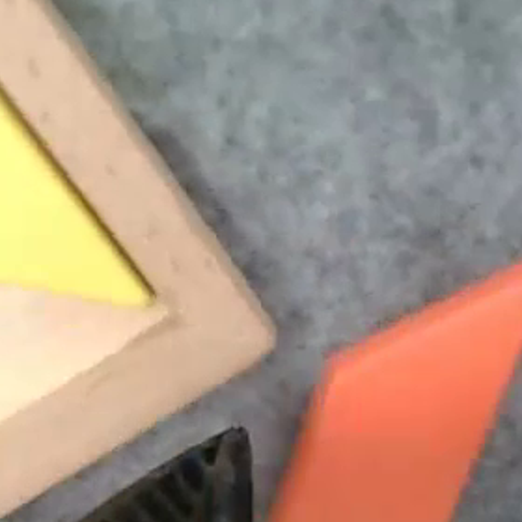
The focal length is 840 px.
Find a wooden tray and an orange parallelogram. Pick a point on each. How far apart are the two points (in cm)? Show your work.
Wooden tray: pixel (68, 416), depth ≈ 11.9 cm
Orange parallelogram: pixel (392, 437), depth ≈ 12.4 cm
Gap across the image ≈ 4.7 cm
Depth gap = 12.4 − 11.9 = 0.5 cm
Distance = √(gap across the image² + depth gap²) = √(4.7² + 0.5²) = 4.7 cm
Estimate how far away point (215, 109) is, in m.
0.116
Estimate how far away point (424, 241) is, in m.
0.125
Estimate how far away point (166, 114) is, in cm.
11.5
